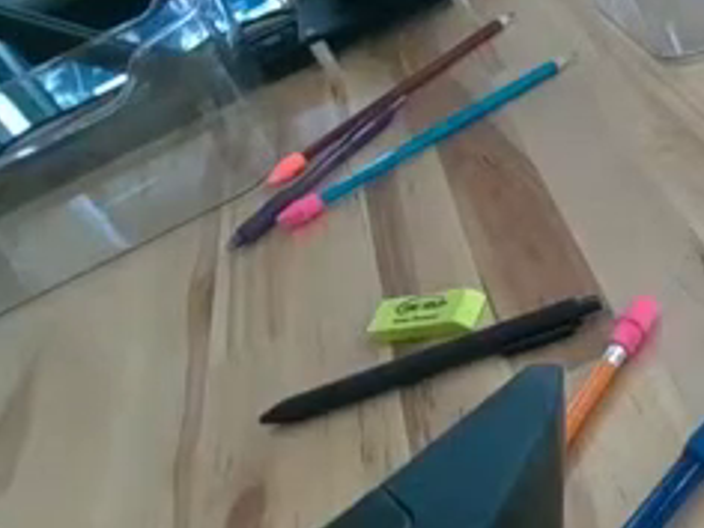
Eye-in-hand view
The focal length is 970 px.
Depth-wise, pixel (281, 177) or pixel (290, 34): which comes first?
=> Pixel (281, 177)
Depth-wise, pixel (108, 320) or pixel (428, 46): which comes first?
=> Pixel (108, 320)
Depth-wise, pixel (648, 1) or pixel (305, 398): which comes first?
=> Pixel (305, 398)
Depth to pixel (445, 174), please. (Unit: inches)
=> 19.8 inches
